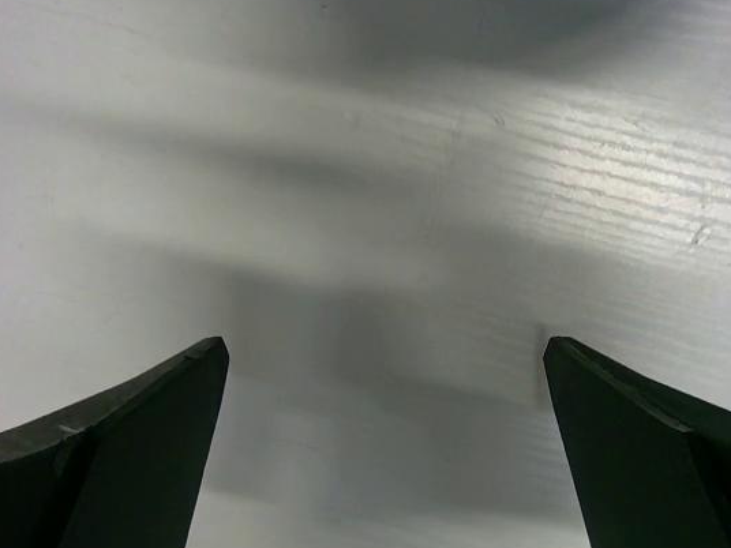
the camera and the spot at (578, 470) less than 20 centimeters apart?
yes
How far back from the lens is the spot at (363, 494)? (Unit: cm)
17.9 centimeters
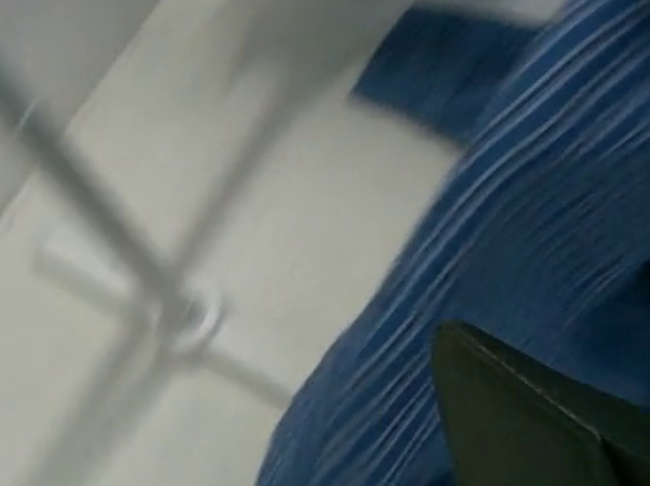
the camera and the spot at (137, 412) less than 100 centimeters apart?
yes
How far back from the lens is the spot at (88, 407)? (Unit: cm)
54.8 centimeters
